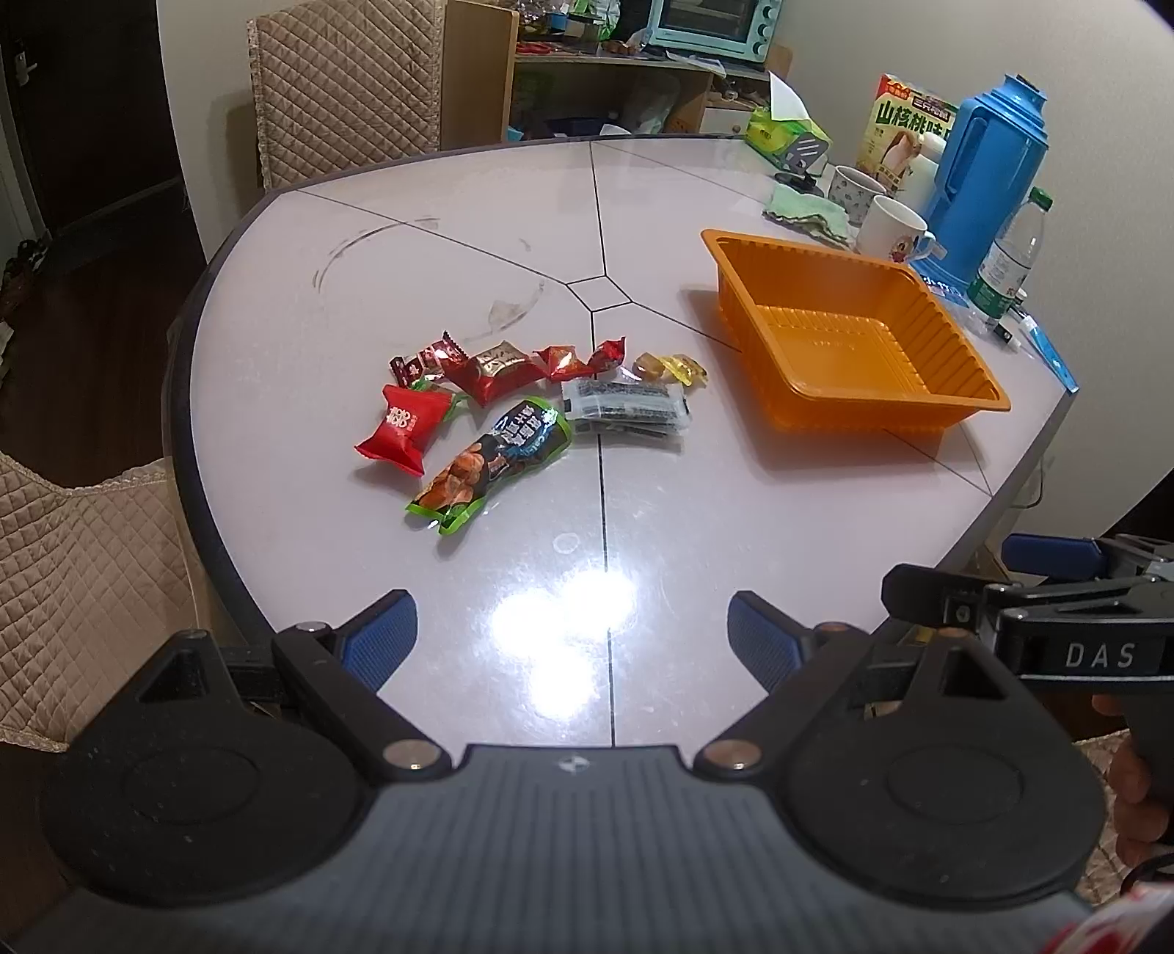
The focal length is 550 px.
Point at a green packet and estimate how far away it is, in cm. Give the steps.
Location: (532, 432)
Endpoints: (427, 517), (559, 412)
Apparent span = sqrt((559 - 427)**2 + (517 - 412)**2) = 169 px
Physical span ~ 10.9 cm
Distance from the camera = focal length * physical span / apparent span = 550 * 10.9 / 169 = 35.5 cm
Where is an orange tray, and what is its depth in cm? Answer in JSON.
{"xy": [845, 343], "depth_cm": 49.7}
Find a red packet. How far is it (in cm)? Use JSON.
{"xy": [413, 415], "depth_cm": 33.8}
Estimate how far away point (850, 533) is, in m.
0.362
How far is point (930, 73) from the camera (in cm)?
86.7
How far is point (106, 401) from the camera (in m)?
1.212
